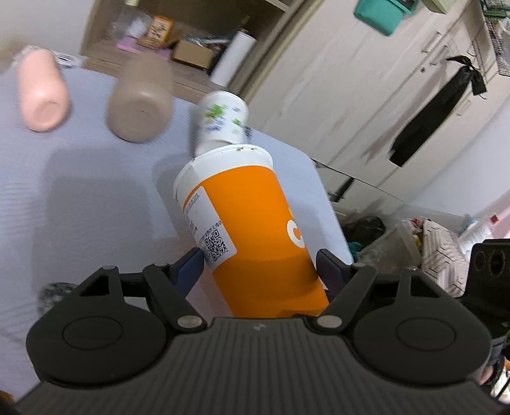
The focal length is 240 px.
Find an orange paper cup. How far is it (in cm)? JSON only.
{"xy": [229, 195], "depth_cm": 14.1}
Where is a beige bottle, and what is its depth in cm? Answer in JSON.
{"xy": [139, 113], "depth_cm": 20.6}
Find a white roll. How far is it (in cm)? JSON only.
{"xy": [243, 42], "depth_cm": 57.2}
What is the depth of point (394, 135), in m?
0.767
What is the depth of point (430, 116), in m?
0.579
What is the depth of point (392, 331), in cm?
5.1
